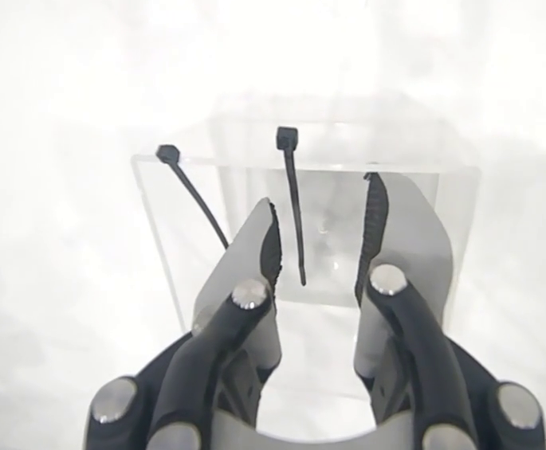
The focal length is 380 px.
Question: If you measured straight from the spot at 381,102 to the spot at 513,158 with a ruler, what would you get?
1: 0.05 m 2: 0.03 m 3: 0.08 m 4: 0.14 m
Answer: 1

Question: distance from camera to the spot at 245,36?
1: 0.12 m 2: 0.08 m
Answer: 1

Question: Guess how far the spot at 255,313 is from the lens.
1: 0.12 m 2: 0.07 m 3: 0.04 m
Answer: 2

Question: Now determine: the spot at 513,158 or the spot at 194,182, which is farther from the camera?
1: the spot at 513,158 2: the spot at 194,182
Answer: 2

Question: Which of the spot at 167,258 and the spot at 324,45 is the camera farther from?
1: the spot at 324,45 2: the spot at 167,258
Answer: 2

